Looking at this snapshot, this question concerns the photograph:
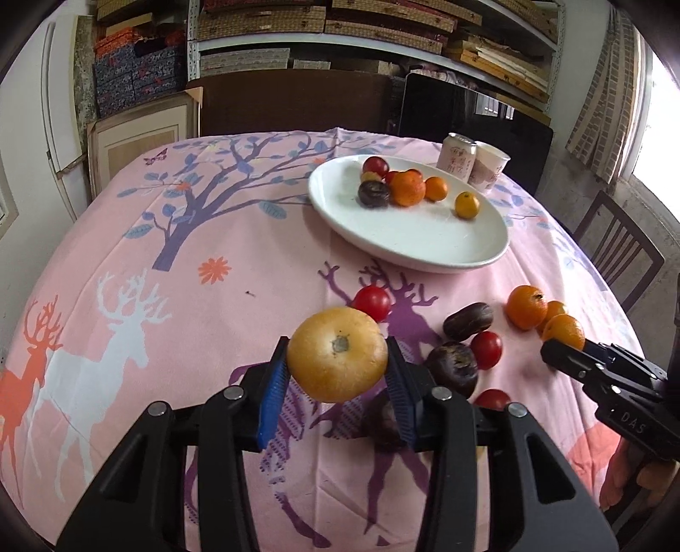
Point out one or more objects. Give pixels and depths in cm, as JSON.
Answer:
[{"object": "pink deer-print tablecloth", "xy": [128, 238], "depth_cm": 24.1}, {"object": "yellow round fruit", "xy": [337, 355], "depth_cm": 9.9}]

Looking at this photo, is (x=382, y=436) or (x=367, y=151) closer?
(x=382, y=436)

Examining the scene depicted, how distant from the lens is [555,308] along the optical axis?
198 millimetres

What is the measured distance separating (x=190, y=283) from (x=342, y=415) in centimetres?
17.1

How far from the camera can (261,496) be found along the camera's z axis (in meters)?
0.111

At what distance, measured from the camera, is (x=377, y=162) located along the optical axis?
0.344 m

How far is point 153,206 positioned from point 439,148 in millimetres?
621

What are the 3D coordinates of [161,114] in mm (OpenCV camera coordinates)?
(-746, -706, 756)

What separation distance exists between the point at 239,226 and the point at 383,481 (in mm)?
272

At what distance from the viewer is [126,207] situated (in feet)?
0.924

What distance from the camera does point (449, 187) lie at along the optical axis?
0.366m

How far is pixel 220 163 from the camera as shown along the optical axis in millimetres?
382

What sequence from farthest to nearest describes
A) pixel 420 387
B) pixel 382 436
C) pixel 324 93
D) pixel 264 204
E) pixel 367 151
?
1. pixel 324 93
2. pixel 367 151
3. pixel 264 204
4. pixel 382 436
5. pixel 420 387

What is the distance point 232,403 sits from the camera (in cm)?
7.1

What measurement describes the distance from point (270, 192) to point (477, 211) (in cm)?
28.0

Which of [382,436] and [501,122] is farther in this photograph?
[501,122]

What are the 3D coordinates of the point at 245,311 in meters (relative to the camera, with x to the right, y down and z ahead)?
(-0.073, 0.026, 0.199)

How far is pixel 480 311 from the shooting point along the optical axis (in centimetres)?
17.6
